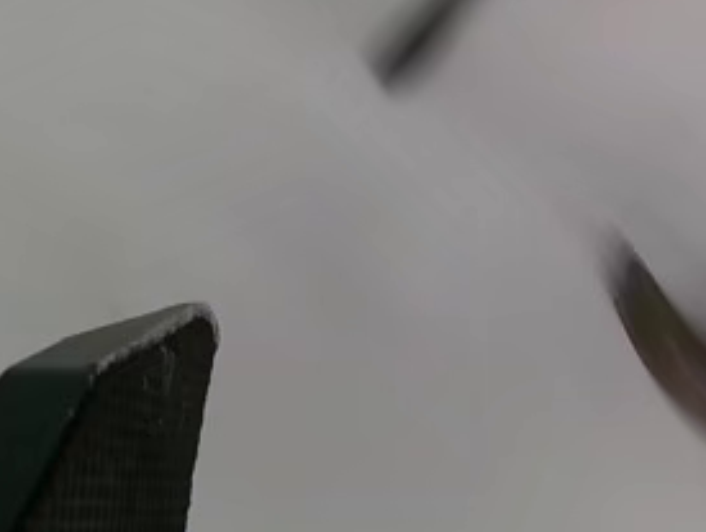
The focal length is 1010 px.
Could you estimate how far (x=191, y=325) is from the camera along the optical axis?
99 millimetres

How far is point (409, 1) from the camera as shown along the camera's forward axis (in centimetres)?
23.8

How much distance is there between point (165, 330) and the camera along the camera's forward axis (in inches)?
3.64

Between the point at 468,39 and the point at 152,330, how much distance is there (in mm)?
159

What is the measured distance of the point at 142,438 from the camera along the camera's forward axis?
8.4 centimetres

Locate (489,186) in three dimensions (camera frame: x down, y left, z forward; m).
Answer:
(-0.017, -0.029, 0.214)

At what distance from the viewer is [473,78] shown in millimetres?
227

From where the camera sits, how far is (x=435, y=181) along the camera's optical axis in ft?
0.707

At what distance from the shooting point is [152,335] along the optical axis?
0.089 metres

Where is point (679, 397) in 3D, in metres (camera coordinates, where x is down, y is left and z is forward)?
(0.025, -0.062, 0.185)

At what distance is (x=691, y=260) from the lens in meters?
0.203

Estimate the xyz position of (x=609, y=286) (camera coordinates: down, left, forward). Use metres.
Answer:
(0.004, -0.053, 0.201)

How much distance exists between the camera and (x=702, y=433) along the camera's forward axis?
0.184m
